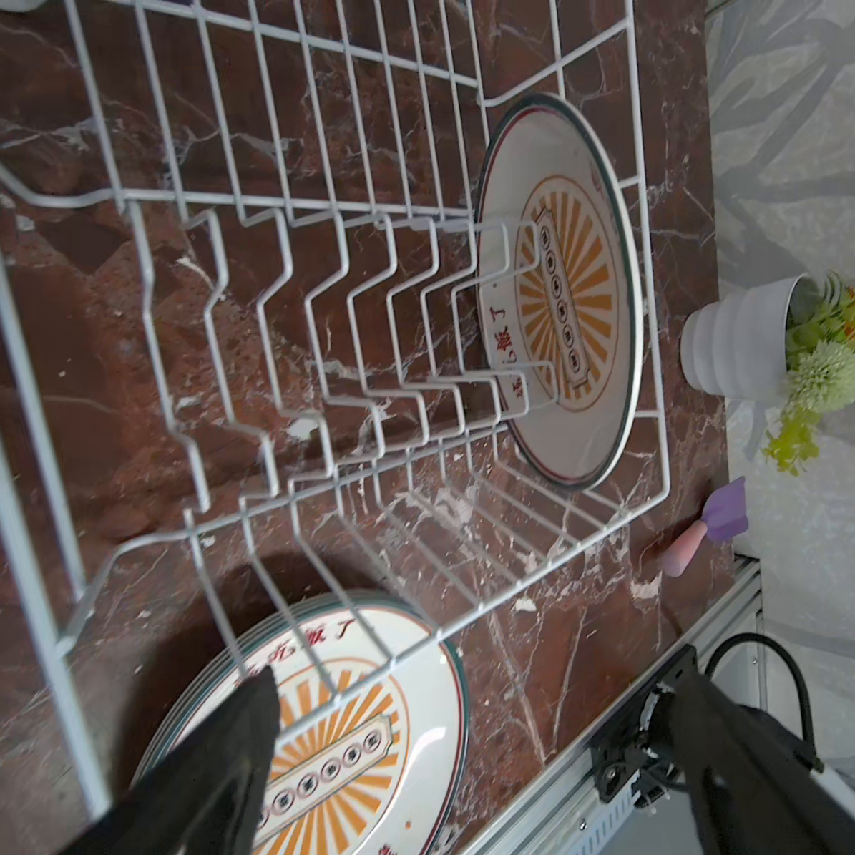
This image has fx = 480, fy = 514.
Query: The round white sunburst plate at (360,779) is on the left or the right of the end effector?
Result: left
Query: In the camera on the hand, the round white sunburst plate at (360,779) is how much up or down from the gripper center line (cm)?
Result: down: 24.1
Query: Along the tool's pointing axis, how far past the tip is the round white sunburst plate at (360,779) (cm)? Just the number.
Result: 12.2
